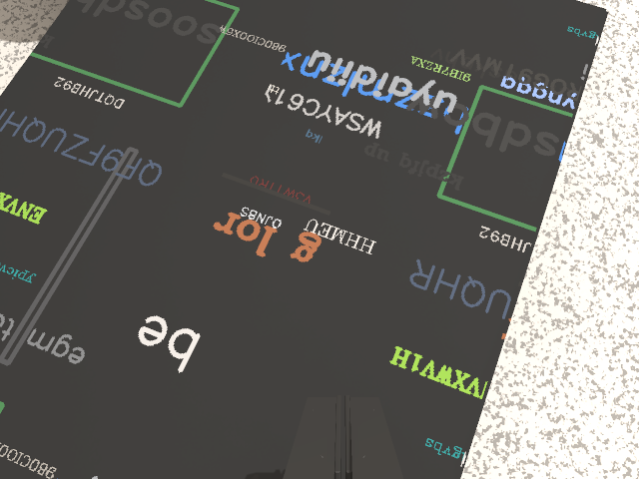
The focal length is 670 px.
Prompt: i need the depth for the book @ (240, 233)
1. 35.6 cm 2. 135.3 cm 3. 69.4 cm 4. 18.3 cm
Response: 4. 18.3 cm

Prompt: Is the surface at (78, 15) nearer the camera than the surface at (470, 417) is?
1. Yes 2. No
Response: 2. No

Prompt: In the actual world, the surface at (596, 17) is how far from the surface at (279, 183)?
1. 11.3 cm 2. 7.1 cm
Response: 1. 11.3 cm

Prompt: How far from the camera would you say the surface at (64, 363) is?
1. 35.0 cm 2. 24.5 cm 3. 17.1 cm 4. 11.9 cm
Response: 3. 17.1 cm

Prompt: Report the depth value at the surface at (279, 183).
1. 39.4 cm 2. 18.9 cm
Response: 2. 18.9 cm

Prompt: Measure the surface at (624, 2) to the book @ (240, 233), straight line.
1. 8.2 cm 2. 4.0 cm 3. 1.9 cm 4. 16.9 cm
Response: 4. 16.9 cm

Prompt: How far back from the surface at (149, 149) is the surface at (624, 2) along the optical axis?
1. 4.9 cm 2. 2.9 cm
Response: 1. 4.9 cm

